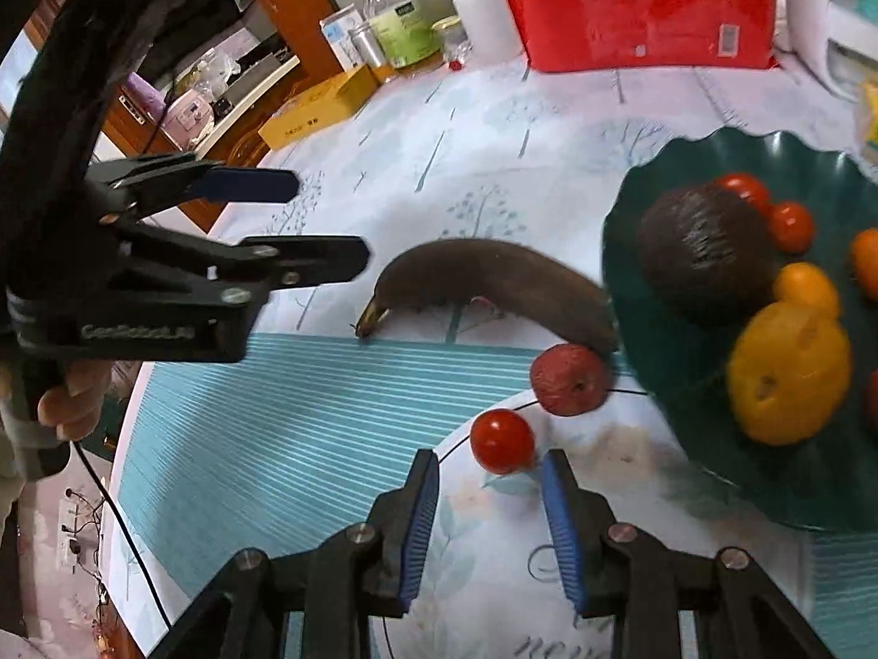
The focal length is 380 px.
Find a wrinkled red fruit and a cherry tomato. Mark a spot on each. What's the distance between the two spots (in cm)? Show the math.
Wrinkled red fruit: pixel (569, 379), depth: about 14.8 cm
Cherry tomato: pixel (503, 445), depth: about 15.0 cm
Gap across the image: about 3.7 cm
Depth gap = 15.0 - 14.8 = 0.2 cm
Straight-line distance = sqrt(gap across the image^2 + depth gap^2) = sqrt(3.7^2 + 0.2^2) = 3.7 cm
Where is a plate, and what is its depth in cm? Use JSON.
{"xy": [781, 478], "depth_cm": 11.1}
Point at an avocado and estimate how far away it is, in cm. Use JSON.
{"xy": [705, 247], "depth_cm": 12.4}
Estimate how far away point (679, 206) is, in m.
0.130
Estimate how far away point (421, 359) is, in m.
0.207
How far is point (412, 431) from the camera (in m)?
0.189
